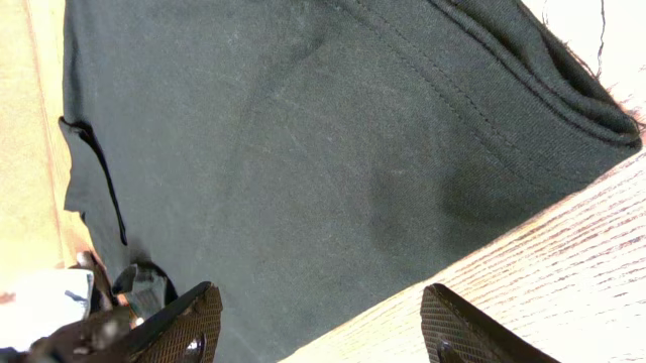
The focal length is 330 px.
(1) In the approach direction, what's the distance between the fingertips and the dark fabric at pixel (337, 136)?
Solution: 0.078 meters
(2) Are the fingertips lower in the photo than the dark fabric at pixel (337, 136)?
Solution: yes
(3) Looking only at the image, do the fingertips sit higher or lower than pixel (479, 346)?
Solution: higher
